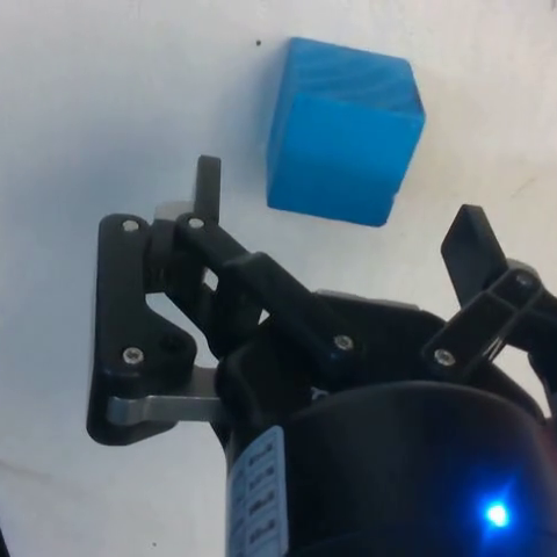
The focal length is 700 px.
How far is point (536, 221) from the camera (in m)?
0.338
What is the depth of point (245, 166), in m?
0.327
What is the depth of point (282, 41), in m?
0.287
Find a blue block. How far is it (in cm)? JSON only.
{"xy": [349, 116], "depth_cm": 25.3}
